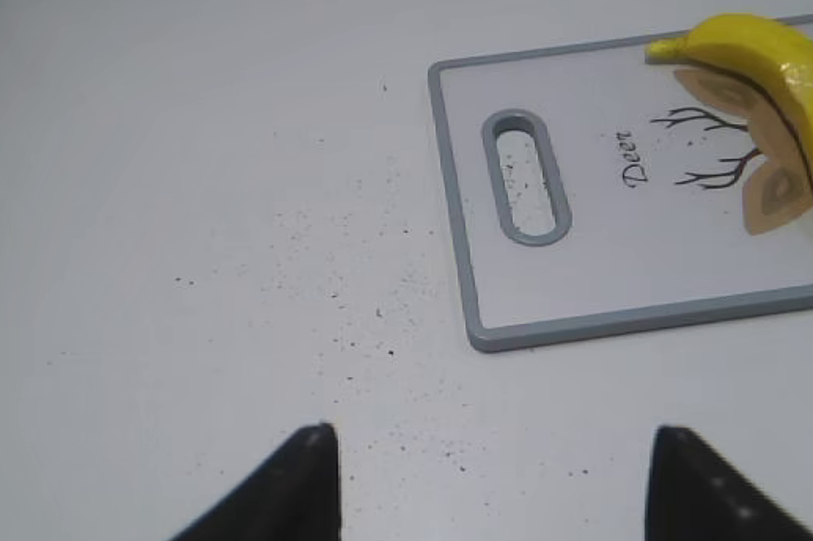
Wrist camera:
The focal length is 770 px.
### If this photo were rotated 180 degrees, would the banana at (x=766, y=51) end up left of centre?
yes

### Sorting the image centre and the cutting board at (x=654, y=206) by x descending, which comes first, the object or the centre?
the object

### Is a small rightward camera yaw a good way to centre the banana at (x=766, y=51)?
yes

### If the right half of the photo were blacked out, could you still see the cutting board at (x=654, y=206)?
no

